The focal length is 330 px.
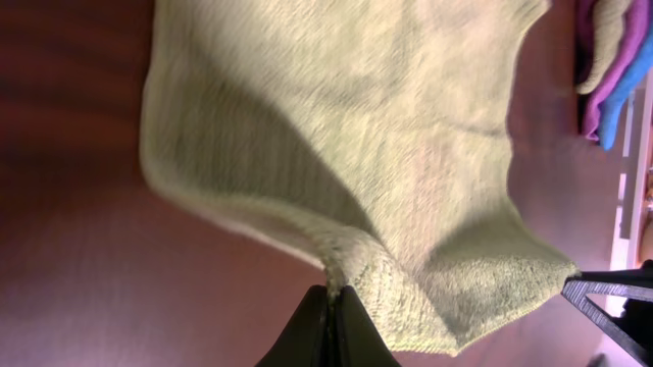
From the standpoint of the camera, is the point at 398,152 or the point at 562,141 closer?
the point at 398,152

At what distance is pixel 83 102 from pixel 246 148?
59mm

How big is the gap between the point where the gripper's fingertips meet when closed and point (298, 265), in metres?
0.075

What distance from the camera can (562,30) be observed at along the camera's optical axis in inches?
16.18

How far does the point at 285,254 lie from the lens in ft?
0.535

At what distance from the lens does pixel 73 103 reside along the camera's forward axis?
4.12 inches

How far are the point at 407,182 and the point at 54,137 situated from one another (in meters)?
0.178

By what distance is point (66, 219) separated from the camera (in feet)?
0.348

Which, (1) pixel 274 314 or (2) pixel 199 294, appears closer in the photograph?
(2) pixel 199 294

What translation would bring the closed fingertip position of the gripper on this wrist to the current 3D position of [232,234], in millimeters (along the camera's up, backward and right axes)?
(12, -49, -41)

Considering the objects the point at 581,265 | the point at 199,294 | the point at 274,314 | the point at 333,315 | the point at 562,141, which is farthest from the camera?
the point at 581,265

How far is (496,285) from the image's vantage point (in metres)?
0.237

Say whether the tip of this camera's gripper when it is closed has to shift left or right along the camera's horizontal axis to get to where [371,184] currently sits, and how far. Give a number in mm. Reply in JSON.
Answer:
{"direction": "right", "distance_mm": 26}

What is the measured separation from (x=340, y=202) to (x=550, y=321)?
47.4 centimetres

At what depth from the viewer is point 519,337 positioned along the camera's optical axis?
15.72 inches

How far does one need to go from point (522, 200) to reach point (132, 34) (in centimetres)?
38.7

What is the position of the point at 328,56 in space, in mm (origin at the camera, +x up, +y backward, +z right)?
(64, -166, 0)

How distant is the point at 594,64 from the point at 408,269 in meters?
0.413

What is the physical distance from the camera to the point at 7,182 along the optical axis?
96 millimetres

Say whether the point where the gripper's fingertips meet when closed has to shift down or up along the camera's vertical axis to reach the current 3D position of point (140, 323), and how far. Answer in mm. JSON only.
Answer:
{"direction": "down", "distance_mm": 19}

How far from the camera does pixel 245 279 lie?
0.491ft

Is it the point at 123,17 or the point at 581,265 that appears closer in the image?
the point at 123,17

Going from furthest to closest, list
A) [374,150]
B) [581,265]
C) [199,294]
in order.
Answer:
[581,265]
[374,150]
[199,294]

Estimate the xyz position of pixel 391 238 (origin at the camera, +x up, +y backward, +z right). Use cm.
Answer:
(-3.4, -20.8, 3.9)

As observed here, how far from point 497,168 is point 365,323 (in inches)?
10.69

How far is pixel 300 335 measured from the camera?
0.064 metres

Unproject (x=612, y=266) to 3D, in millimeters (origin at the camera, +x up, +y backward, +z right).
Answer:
(-195, -774, 670)
